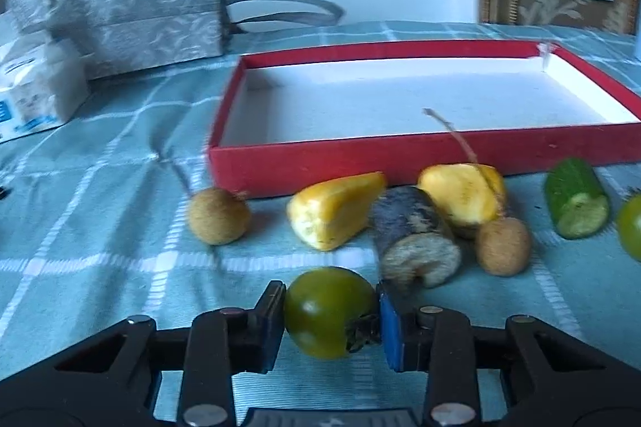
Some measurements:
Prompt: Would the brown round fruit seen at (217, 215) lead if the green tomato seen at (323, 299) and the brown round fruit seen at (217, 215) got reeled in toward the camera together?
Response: no

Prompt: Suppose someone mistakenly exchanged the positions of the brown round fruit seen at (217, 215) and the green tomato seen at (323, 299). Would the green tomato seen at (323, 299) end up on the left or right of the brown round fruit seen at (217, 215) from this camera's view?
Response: left

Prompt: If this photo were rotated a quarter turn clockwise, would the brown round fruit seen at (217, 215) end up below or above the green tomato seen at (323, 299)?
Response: above

